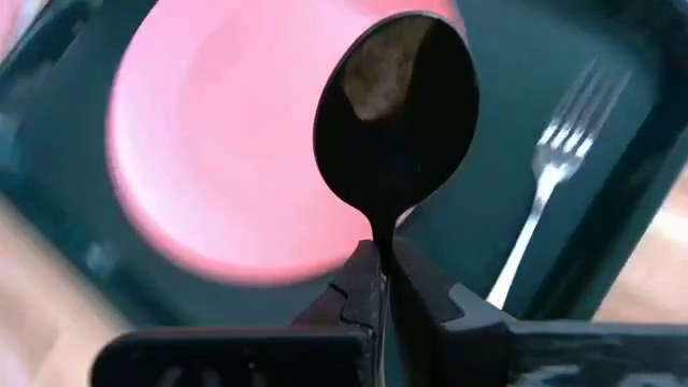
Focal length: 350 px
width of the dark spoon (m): 0.04
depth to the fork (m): 0.21
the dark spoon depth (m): 0.10
